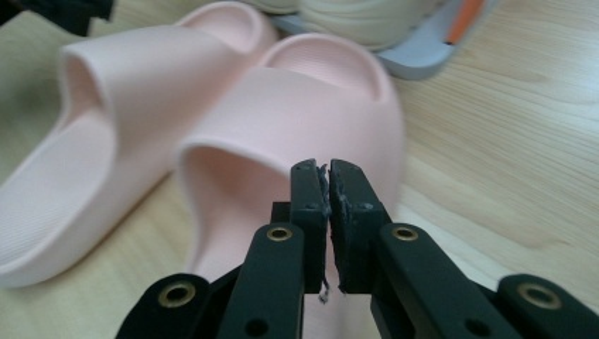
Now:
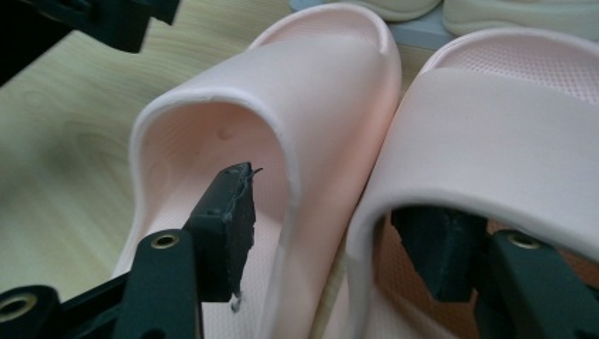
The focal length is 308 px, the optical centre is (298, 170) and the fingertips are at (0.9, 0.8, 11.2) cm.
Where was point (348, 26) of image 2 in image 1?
[238, 19]
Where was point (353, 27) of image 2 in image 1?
[241, 20]
